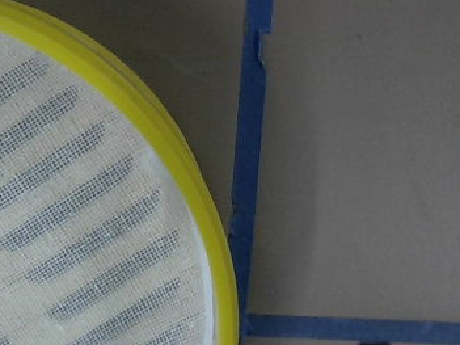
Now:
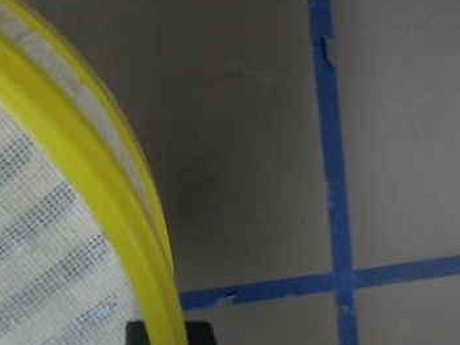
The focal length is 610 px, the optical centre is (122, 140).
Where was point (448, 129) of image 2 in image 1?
[387, 169]
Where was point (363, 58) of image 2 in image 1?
[301, 65]
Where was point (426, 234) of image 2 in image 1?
[339, 287]
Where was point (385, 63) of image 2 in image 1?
[327, 77]
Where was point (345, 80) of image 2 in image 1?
[275, 88]
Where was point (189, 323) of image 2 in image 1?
on the gripper
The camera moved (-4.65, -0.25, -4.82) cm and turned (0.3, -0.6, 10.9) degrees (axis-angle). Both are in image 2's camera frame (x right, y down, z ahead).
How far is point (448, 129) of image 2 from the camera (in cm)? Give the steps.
Match in image 1: (387, 169)
Lens distortion: small
Without the rotation = (387, 169) rotated by (-0.3, 0.6, -10.9) degrees = (396, 121)
Disparity in x = 396 − 448 = -52 px
Pixels from centre = 396 − 122 = 274 px
Depth = (focal length × move right − pixels from centre × move ahead) ÷ disparity = (610 × (-4.65) − 274 × (-4.82)) ÷ (-52) = (-2836.5 − (-1320.68)) ÷ (-52) = -1515.82 ÷ (-52) = 29.2 cm
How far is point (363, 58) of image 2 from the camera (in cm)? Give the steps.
Match in image 1: (301, 65)
Lens distortion: small
Without the rotation = (301, 65) rotated by (-0.3, 0.6, -10.9) degrees = (291, 35)
Disparity in x = 291 − 363 = -72 px
Pixels from centre = 291 − 122 = 169 px
Depth = (focal length × move right − pixels from centre × move ahead) ÷ disparity = (610 × (-4.65) − 169 × (-4.82)) ÷ (-72) = (-2836.5 − (-814.58)) ÷ (-72) = -2021.92 ÷ (-72) = 28.1 cm
